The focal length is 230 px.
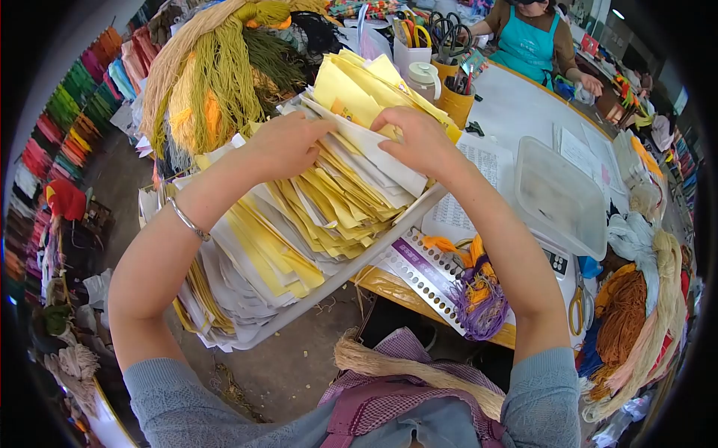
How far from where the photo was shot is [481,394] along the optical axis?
0.376m

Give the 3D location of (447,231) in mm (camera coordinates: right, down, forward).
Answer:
(180, 12, 428)

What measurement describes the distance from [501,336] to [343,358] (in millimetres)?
356

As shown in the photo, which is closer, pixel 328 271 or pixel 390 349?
pixel 328 271

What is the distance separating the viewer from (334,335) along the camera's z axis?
37.18 inches

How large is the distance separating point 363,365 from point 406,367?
96 millimetres

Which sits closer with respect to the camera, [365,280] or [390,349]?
[365,280]

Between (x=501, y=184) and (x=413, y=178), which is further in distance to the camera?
(x=501, y=184)

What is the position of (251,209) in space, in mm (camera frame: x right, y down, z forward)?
(-148, -23, 309)

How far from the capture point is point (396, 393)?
279mm

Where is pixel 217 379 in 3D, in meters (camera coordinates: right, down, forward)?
(-0.734, 0.818, 0.863)

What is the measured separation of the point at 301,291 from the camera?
30.4cm

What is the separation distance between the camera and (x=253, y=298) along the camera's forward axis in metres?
0.284

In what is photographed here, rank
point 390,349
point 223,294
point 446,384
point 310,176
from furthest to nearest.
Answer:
point 390,349 → point 446,384 → point 310,176 → point 223,294

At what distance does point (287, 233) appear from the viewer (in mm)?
312

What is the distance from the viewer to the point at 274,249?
29.6cm

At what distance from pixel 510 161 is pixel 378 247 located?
1.404 feet

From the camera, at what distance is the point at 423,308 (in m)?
0.375

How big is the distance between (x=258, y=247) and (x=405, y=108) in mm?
281

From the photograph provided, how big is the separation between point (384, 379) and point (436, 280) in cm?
25.4

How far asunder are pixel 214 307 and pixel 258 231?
123mm

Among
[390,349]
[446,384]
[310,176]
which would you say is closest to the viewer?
[310,176]

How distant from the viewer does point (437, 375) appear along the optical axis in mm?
417
